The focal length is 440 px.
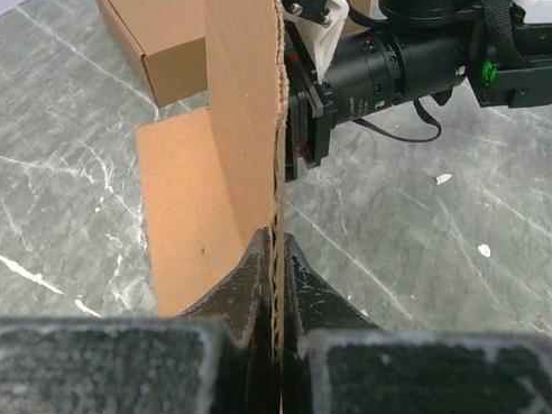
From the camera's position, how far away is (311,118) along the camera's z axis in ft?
0.891

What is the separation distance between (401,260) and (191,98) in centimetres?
26.2

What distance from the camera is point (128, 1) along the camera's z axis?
1.467ft

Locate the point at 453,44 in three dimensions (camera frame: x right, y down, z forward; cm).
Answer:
(11.5, -10.5, 27.7)

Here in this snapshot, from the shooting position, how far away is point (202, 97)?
0.442 metres

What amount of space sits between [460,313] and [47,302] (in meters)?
0.288

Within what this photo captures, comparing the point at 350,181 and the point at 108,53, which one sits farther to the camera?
the point at 108,53

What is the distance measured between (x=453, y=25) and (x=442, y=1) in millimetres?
37

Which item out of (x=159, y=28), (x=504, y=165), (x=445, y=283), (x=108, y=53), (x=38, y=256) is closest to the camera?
(x=445, y=283)

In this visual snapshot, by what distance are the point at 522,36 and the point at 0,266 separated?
394 millimetres

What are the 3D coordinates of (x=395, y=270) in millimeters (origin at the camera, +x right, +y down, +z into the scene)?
(86, 46, 317)

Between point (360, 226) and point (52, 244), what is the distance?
0.242 m

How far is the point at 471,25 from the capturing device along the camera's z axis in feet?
0.881

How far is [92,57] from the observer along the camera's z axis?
0.496 m

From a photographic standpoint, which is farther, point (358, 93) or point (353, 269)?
point (353, 269)

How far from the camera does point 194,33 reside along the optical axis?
0.407 metres

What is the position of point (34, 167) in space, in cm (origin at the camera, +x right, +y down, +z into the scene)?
(-21.9, -3.6, 39.7)

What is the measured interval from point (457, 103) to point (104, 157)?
1.107 feet

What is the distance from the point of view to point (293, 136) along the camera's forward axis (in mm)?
276

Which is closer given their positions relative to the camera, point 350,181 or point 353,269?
point 353,269

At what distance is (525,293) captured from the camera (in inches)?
11.89

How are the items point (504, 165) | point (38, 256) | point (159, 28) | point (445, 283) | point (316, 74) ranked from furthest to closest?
1. point (159, 28)
2. point (504, 165)
3. point (38, 256)
4. point (445, 283)
5. point (316, 74)

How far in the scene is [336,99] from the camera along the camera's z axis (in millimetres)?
276
